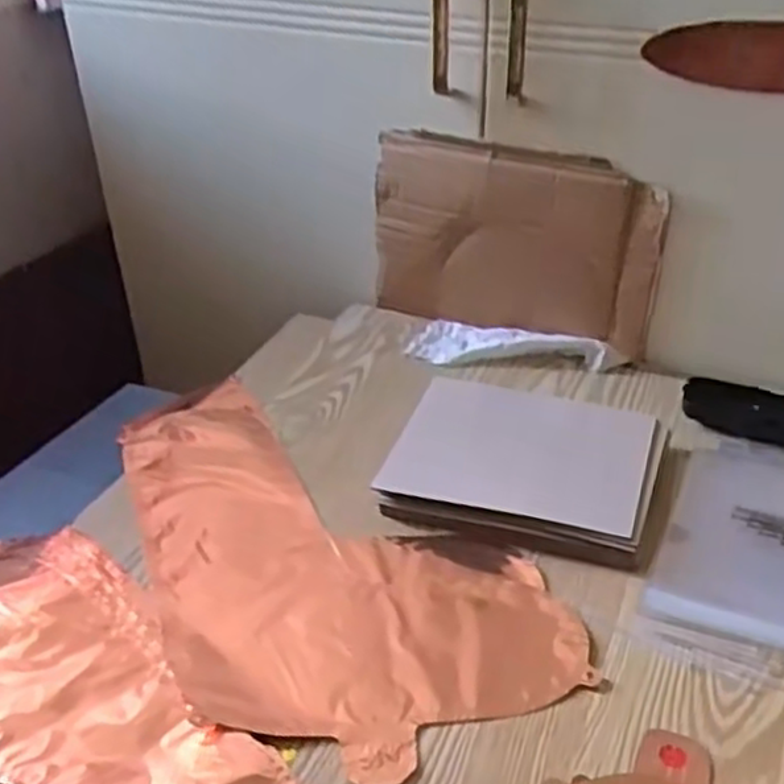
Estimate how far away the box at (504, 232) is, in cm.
84.2
